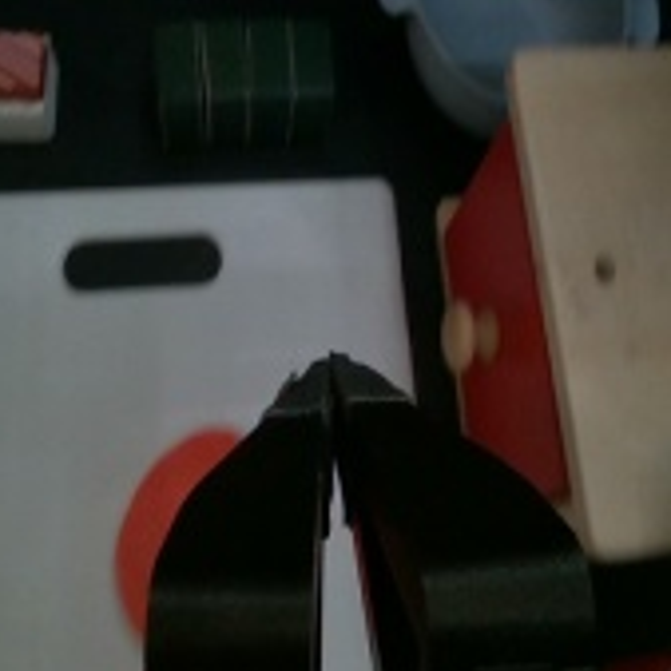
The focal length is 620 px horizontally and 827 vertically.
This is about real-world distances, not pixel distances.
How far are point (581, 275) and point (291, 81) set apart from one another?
6.67 inches

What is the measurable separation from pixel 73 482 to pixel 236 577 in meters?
0.256

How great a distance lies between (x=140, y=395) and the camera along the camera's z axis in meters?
0.312

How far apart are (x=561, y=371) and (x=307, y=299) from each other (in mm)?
144

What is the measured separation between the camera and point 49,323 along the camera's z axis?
1.028ft

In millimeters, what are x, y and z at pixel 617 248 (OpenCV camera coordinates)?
(107, -25, 243)

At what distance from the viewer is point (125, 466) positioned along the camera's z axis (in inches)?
11.91

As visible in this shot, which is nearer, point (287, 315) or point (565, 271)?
point (565, 271)

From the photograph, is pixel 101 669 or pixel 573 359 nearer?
pixel 573 359

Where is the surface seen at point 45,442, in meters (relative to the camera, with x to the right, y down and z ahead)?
(-0.144, 0.040, 0.300)

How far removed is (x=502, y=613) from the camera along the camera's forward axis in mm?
72

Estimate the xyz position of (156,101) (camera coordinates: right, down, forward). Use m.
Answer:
(-0.104, -0.102, 0.352)

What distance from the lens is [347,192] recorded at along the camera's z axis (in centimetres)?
35.4

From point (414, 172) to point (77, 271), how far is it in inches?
7.62

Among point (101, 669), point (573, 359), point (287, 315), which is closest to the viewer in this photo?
point (573, 359)

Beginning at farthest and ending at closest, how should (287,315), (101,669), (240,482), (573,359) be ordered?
(287,315)
(101,669)
(573,359)
(240,482)

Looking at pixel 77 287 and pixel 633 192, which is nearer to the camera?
pixel 633 192

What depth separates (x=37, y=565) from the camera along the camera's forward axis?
0.286 m

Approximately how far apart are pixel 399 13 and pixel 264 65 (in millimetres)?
82

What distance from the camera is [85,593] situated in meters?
0.287

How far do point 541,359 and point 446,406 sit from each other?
0.092 metres

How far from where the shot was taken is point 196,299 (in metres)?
0.327

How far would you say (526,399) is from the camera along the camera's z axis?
0.263 meters
